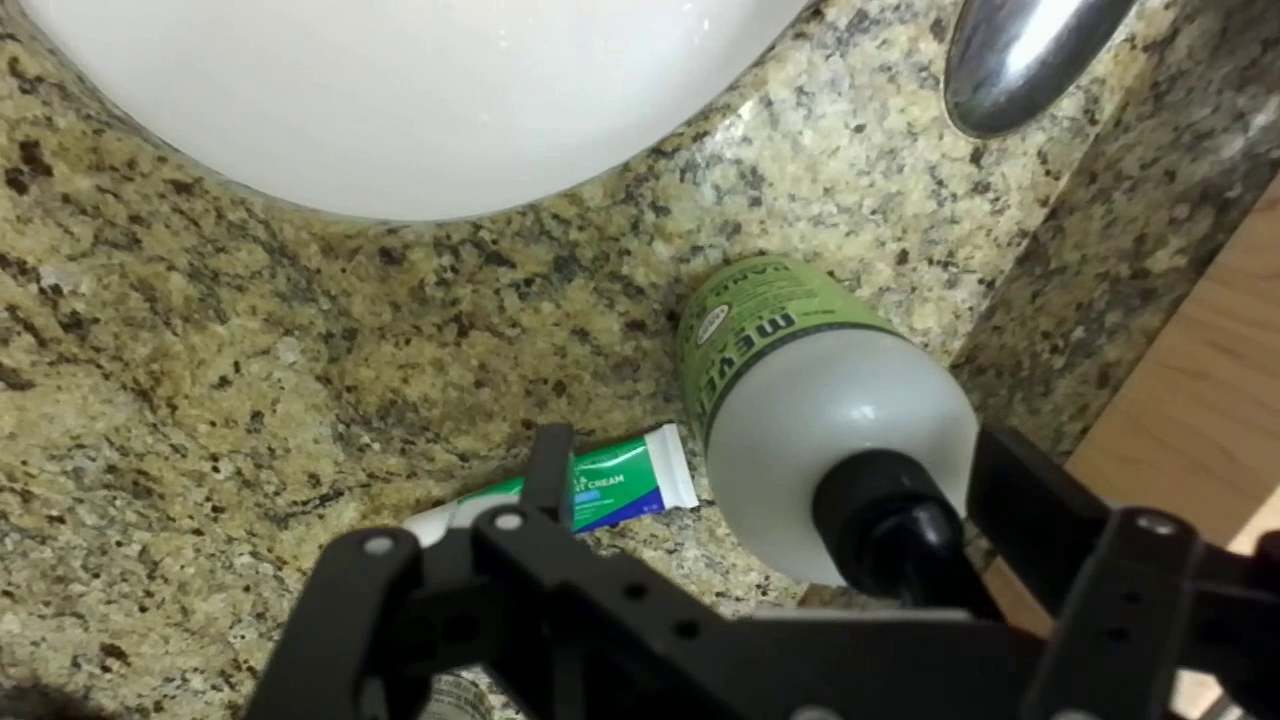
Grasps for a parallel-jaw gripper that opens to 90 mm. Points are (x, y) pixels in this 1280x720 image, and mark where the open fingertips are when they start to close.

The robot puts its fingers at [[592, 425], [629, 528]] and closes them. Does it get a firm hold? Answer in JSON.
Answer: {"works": true}

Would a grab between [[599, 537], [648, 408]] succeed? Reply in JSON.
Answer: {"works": false, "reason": "blocked"}

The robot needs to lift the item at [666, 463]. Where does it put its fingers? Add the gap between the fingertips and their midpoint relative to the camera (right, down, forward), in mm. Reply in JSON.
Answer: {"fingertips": [[614, 421], [650, 520]], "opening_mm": 48, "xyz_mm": [-3, 44, 301]}

